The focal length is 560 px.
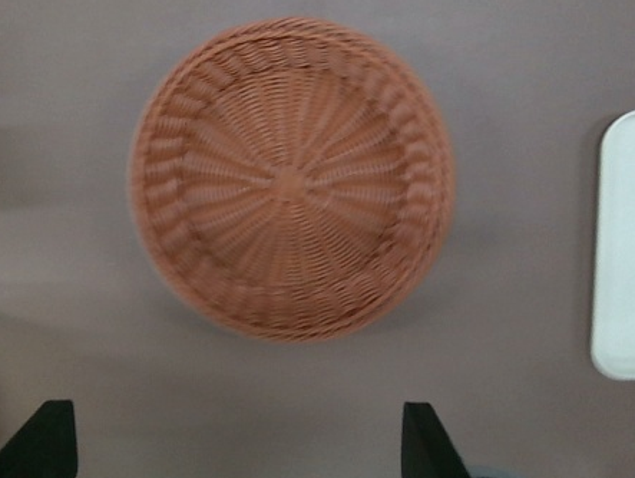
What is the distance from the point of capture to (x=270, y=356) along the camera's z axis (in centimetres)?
59.5

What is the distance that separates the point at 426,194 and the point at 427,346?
0.172 metres

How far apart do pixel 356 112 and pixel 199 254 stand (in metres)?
0.206

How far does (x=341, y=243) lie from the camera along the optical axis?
0.550 meters

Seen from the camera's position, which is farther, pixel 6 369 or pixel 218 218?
pixel 6 369

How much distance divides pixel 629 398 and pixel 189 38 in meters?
0.574

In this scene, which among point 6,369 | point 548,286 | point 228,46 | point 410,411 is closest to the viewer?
point 410,411

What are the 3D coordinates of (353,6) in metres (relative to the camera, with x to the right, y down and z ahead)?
(0.033, -0.216, 0.516)

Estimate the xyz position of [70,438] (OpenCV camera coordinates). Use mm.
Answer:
(-65, 53, 144)

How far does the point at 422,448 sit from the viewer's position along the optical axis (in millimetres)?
125

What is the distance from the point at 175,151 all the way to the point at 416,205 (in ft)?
0.768

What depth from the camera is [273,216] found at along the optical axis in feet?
1.796

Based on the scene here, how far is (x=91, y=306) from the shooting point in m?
0.590

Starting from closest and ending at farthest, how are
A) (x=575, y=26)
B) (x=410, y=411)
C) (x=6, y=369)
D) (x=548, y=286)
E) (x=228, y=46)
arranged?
(x=410, y=411), (x=228, y=46), (x=575, y=26), (x=548, y=286), (x=6, y=369)

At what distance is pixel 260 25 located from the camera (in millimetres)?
467

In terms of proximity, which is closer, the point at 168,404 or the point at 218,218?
the point at 218,218

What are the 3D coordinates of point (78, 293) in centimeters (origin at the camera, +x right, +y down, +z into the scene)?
(-25.9, 5.9, 58.7)

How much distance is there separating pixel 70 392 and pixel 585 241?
1.868ft

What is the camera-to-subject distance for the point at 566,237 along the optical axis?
1.831 ft

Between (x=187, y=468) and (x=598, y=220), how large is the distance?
1.674 feet

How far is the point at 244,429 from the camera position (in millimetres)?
615

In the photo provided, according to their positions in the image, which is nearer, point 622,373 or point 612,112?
point 612,112

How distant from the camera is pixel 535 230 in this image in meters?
0.557
